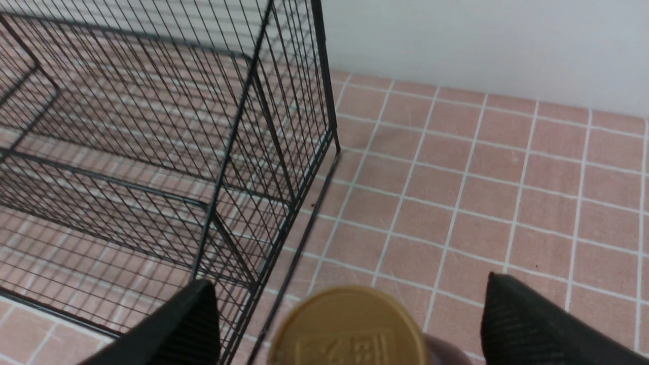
Next: depth of pixel [109, 83] minus depth of pixel [372, 176].
A) 11.5 inches
B) 5.3 inches
-> B
How much distance separates the camera from pixel [391, 43]?
A) 27.9 inches
B) 40.7 inches
C) 59.2 inches
D) 19.2 inches
-> D
Which one is more distant from the lens: pixel [280, 301] or pixel [84, 95]?
A) pixel [280, 301]
B) pixel [84, 95]
-> B
does pixel [174, 119] exceed 10 inches in distance from the camera
A) No
B) Yes
-> B
Need depth of pixel [29, 202] from the camera.
A) 30.6 inches
B) 19.8 inches
-> B
